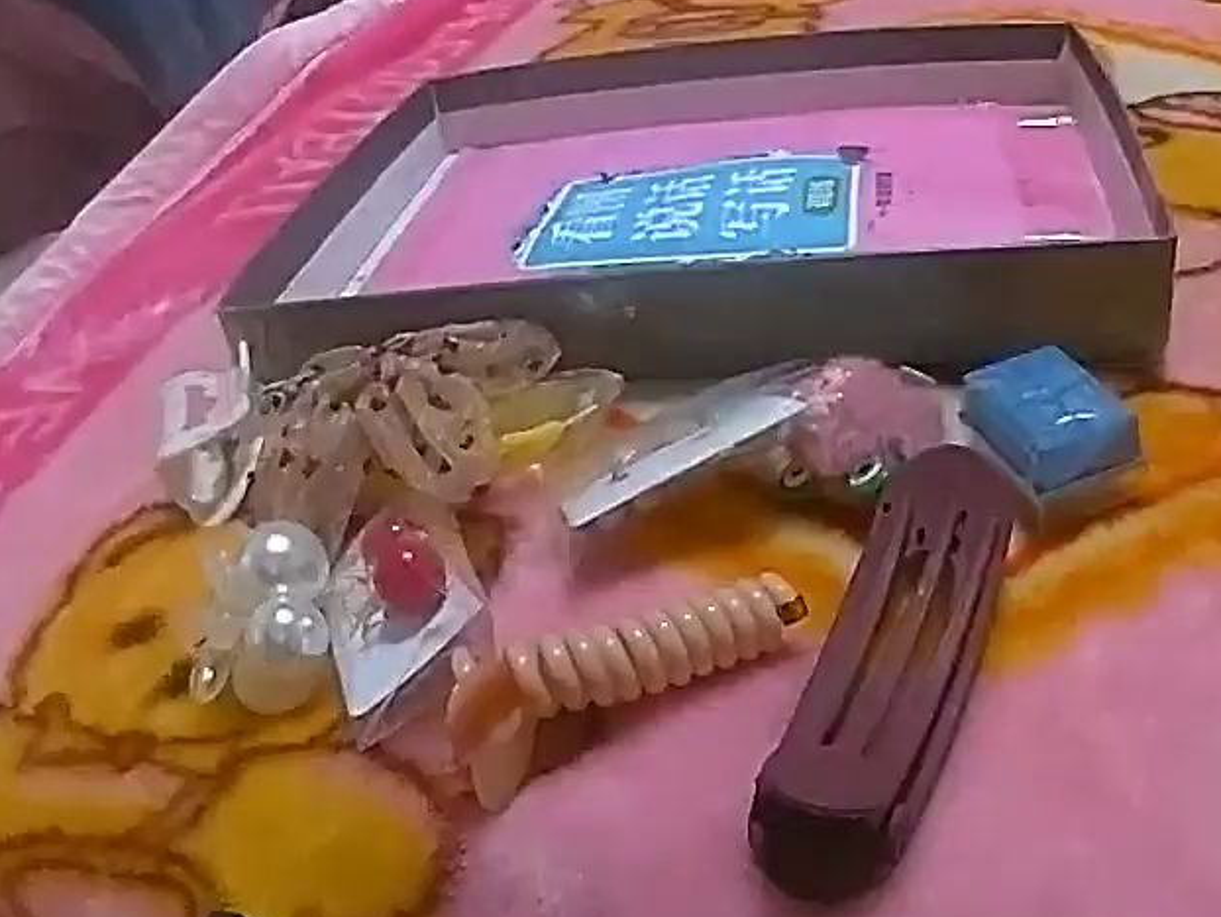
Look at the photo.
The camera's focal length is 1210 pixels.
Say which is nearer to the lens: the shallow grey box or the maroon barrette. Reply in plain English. Of the shallow grey box and the maroon barrette, the camera is closer to the maroon barrette.
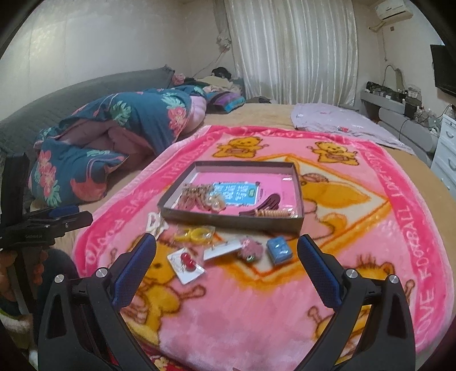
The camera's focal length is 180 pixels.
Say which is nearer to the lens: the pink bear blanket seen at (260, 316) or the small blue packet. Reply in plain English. Of the pink bear blanket and the small blue packet, the camera is closer to the pink bear blanket.
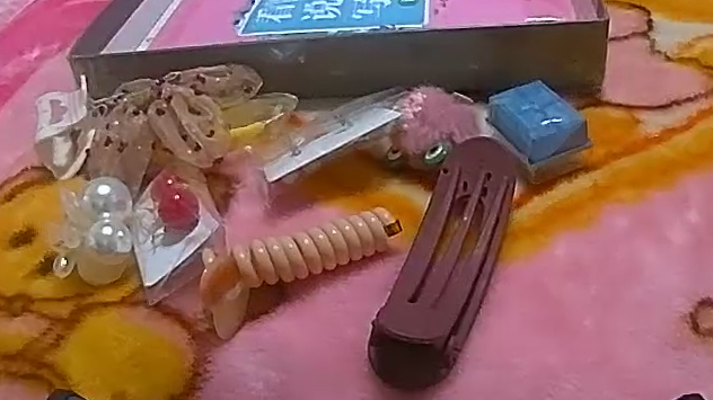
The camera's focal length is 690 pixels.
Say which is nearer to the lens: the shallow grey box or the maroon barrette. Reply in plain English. Of the shallow grey box and the maroon barrette, the camera is closer to the maroon barrette.
